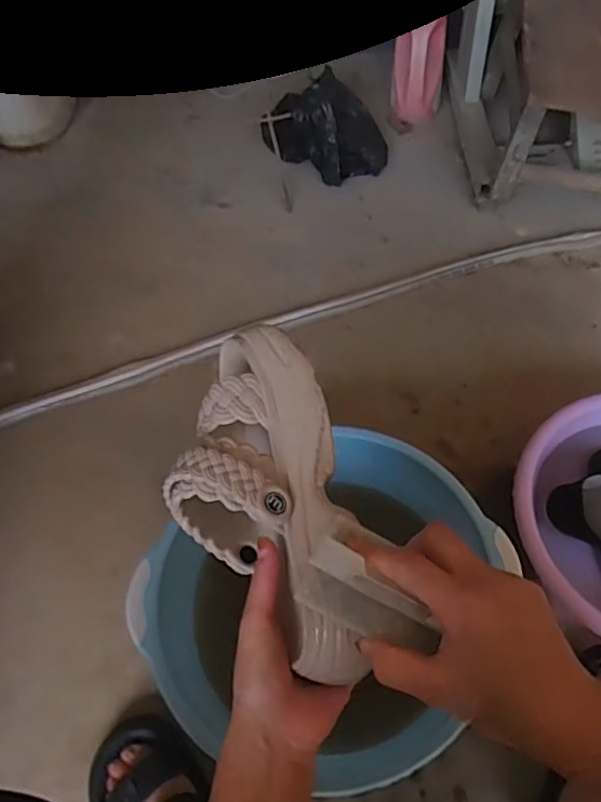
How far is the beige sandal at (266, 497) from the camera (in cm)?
44.8
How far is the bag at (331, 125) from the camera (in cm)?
122.1
